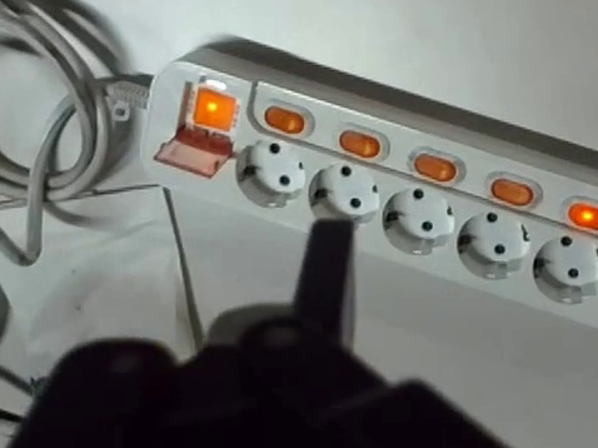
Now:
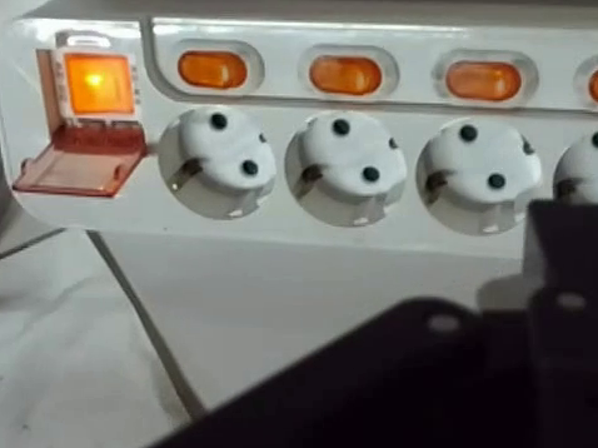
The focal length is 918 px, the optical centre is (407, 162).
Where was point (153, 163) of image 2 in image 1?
[233, 163]
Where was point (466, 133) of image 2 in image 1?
[417, 193]
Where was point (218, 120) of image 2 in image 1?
[274, 148]
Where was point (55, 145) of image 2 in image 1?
[177, 137]
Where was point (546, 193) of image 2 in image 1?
[453, 239]
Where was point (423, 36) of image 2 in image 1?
[409, 134]
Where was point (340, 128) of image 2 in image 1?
[346, 171]
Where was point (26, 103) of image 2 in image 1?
[169, 109]
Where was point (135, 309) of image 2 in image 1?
[178, 248]
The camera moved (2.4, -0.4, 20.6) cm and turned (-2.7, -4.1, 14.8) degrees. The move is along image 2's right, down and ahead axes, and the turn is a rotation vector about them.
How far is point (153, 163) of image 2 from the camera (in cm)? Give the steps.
Same point in image 1: (233, 163)
Lens distortion: small
With the camera's turn undone = (233, 163) rotated by (2.7, 4.1, -14.8) degrees = (300, 156)
Shift in x = 300 − 153 = 147 px
Pixels from centre = 300 − 407 = -107 px
Depth = (focal length × move right − pixels from centre × move ahead) / shift = (918 × 2.4 − (-107) × 20.6) / 147 = (2203.2 − (-2204.2)) / 147 = 4407.4 / 147 = 30.0 cm
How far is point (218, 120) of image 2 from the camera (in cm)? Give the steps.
Same point in image 1: (274, 148)
Lens distortion: small
With the camera's turn undone = (274, 148) rotated by (2.7, 4.1, -14.8) degrees = (335, 131)
Shift in x = 335 − 218 = 117 px
Pixels from centre = 335 − 407 = -72 px
Depth = (focal length × move right − pixels from centre × move ahead) / shift = (918 × 2.4 − (-72) × 20.6) / 117 = (2203.2 − (-1483.2)) / 117 = 3686.4 / 117 = 31.5 cm
